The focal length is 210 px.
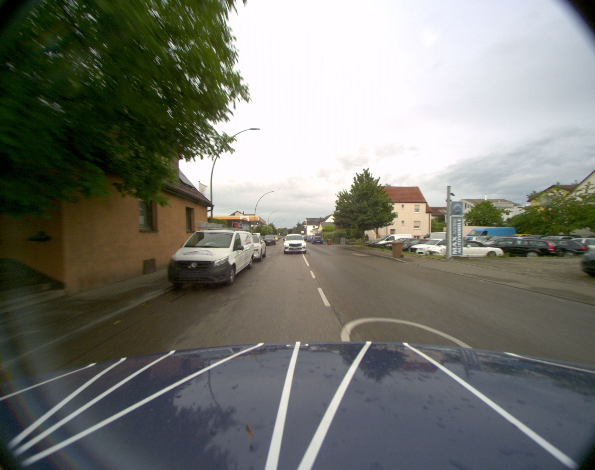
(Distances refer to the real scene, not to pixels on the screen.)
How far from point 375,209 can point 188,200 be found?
1803 centimetres

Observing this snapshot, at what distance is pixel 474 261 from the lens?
12.5m

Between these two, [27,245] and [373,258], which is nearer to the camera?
[27,245]

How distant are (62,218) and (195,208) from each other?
7953mm

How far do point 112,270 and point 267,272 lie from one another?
18.1 ft

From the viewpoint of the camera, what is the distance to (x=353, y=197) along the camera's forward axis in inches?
986

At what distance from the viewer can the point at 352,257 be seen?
1599cm

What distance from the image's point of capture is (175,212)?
422 inches

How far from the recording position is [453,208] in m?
13.0

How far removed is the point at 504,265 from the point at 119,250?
1774 cm

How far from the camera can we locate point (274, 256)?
1660cm

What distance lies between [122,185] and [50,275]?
2.83 m

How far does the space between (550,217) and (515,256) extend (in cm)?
1639

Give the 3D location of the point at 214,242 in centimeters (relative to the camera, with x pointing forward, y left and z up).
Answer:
(815, 330, -20)

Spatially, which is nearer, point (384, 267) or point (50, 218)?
point (50, 218)

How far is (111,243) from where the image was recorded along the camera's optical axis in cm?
669

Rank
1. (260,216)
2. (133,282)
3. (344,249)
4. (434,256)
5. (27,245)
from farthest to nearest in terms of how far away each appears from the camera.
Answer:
1. (260,216)
2. (344,249)
3. (434,256)
4. (133,282)
5. (27,245)

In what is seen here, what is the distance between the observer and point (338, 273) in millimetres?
9134

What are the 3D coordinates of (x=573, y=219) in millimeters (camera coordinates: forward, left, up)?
(21751, -28636, 1849)

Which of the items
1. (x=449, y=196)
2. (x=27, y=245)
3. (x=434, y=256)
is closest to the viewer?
(x=27, y=245)

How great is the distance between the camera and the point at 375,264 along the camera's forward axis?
40.8ft

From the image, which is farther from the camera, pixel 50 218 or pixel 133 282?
pixel 133 282

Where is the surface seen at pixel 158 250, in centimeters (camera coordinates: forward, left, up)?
(916, 617, -59)
